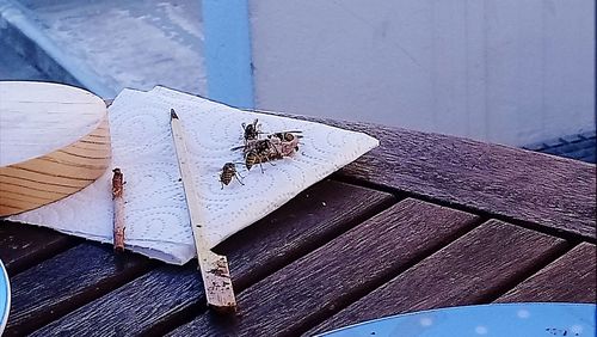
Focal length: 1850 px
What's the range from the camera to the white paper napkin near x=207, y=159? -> Approx. 1.125 m.
